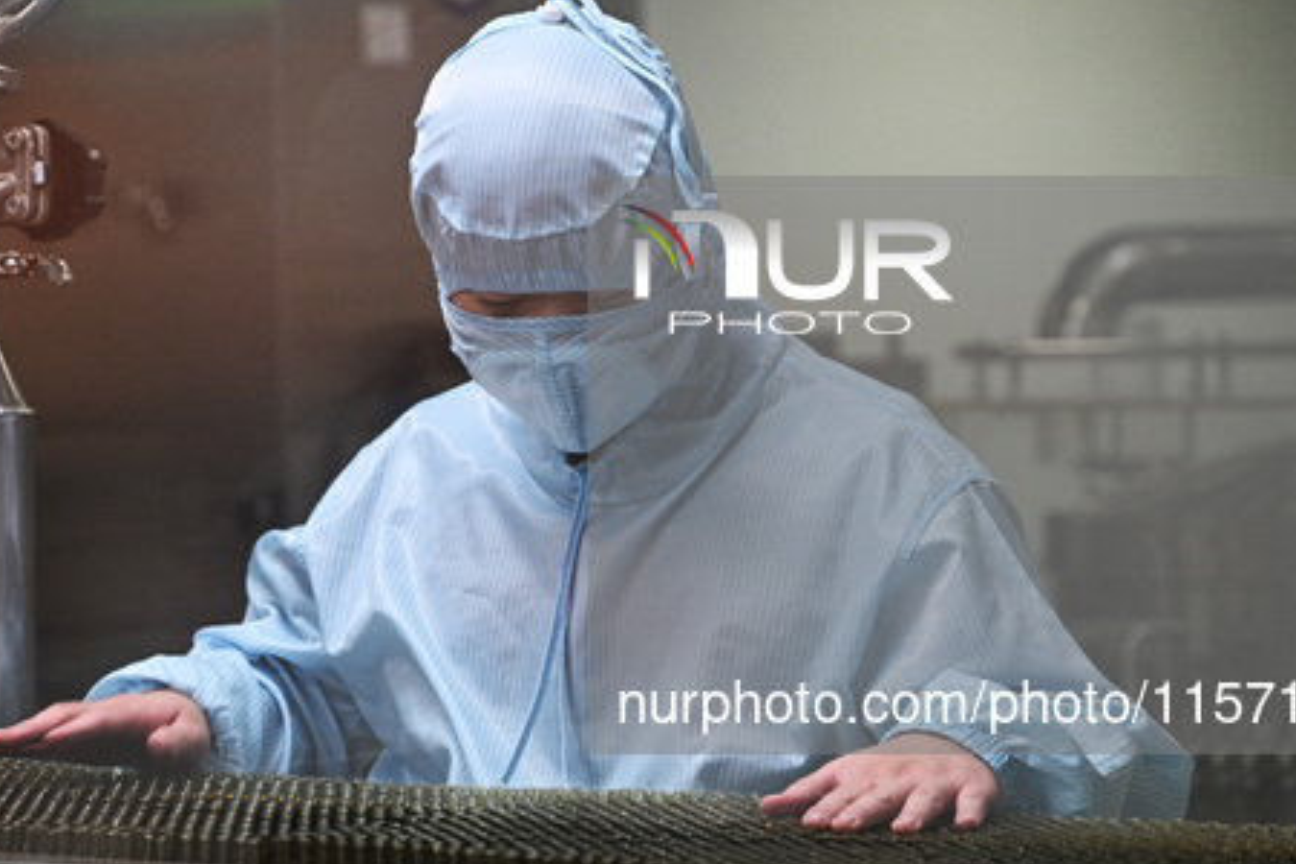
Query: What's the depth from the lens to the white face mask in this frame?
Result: 2.2 m
